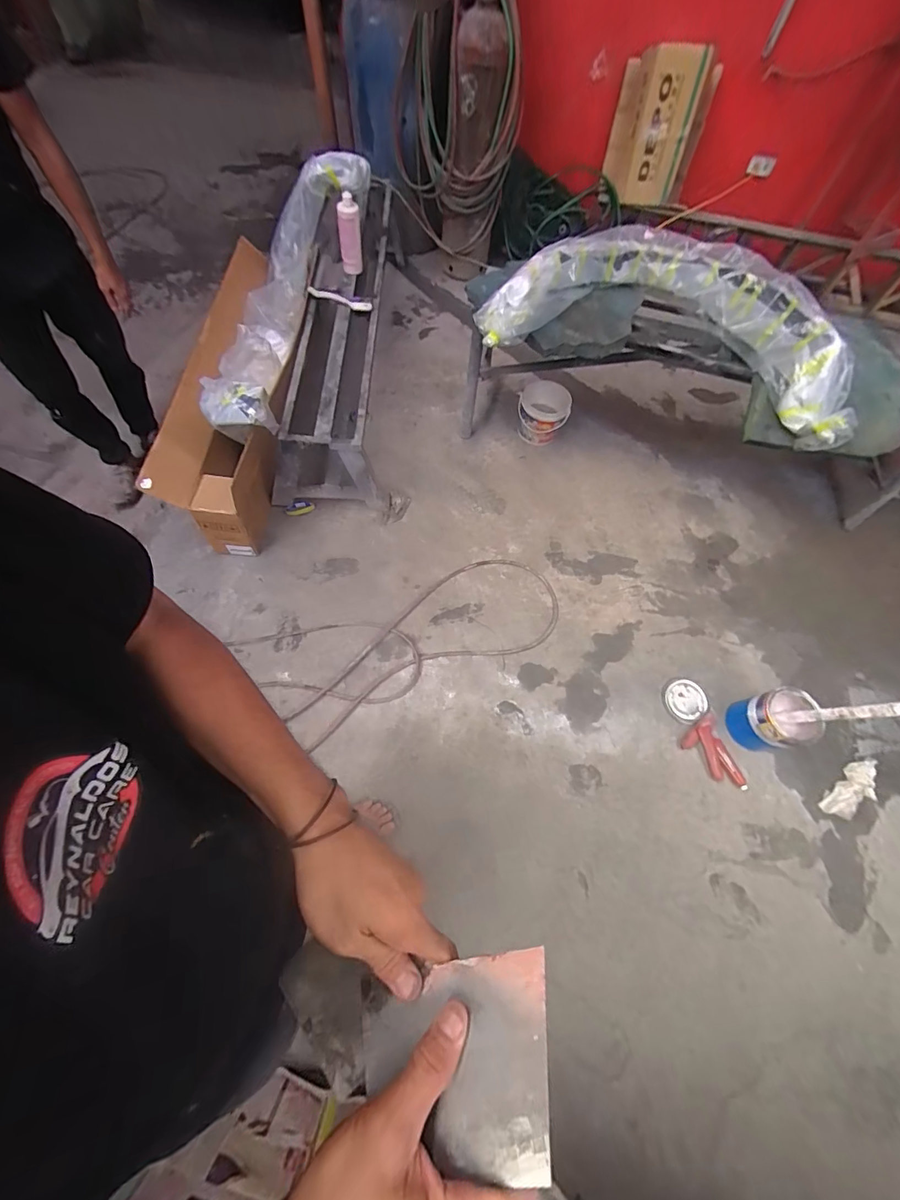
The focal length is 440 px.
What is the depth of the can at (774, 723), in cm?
128.4
